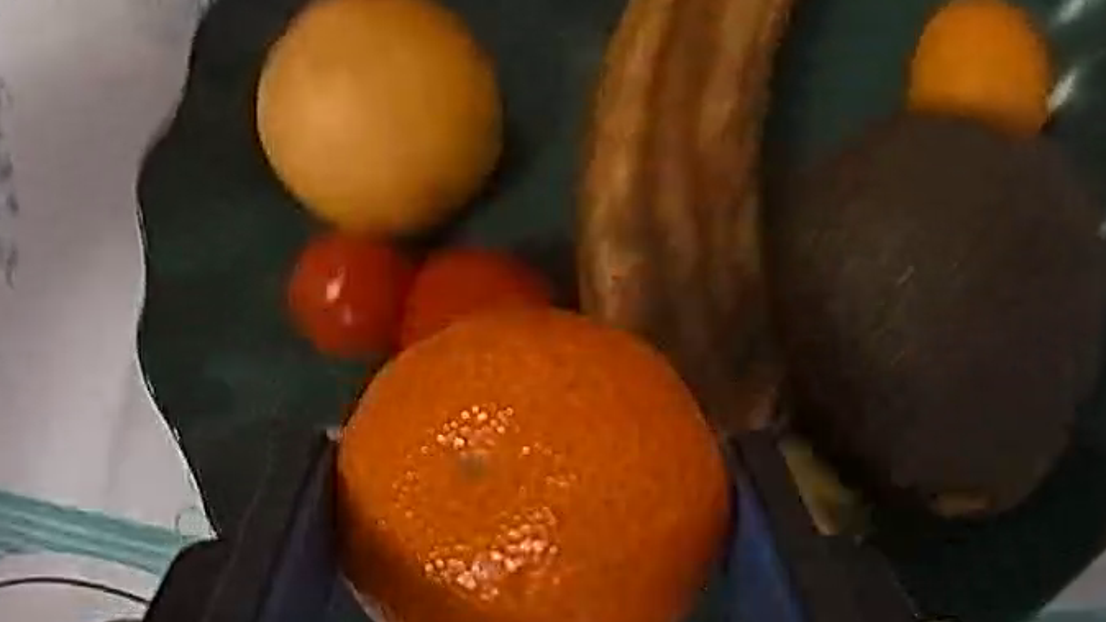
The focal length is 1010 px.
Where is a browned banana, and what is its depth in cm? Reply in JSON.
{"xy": [698, 117], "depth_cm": 18.7}
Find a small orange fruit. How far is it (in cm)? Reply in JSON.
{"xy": [977, 63], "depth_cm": 18.9}
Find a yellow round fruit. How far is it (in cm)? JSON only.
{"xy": [381, 109], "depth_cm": 19.8}
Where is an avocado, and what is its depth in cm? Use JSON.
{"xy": [944, 314], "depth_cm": 14.7}
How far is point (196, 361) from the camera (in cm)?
20.9
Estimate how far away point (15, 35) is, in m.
0.306
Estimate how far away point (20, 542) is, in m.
0.224
